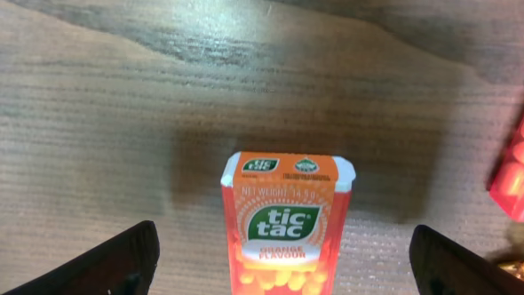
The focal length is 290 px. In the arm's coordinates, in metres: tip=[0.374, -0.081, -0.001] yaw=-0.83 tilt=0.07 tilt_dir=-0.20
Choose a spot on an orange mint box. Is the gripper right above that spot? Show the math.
Orange mint box: at (289, 228)
Spot straight below the gripper: (278, 242)
Gap right in the picture ≈ 0.003 m
Gap up in the picture ≈ 0.009 m
Picture right, in the arm's axes = (cos(yaw), sin(yaw)) = (cos(-0.83), sin(-0.83)) = (0.675, -0.738)
Picture up, in the arm's axes = (-sin(yaw), cos(yaw)) = (0.738, 0.675)
Move = gap right × picture right + gap up × picture up = 0.003 × (0.675, -0.738) + 0.009 × (0.738, 0.675) = (0.009, 0.004) m
Goal = tip + move = (0.374, -0.081) + (0.009, 0.004) = (0.383, -0.077) m
Length of the move = √(0.009² + 0.004²) = 0.010 m
Lined up (within 0.02 m)? 0.010 < 0.02, so yes
